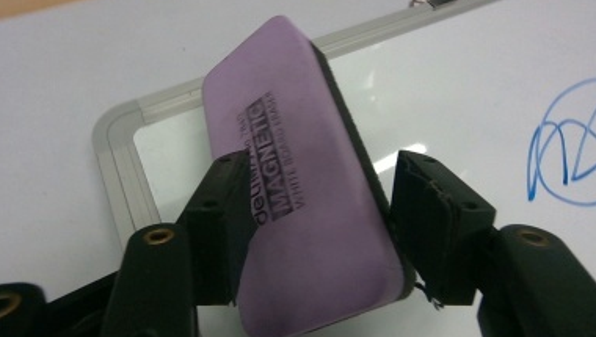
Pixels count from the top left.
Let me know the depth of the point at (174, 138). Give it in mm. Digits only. 162
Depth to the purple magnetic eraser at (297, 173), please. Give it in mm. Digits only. 107
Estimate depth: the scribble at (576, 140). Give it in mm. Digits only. 170
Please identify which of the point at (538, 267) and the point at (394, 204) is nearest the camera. point at (538, 267)
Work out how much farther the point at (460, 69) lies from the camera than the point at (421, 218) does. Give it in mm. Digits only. 107
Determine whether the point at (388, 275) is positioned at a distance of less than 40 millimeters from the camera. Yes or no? no
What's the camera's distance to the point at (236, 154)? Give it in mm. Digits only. 101
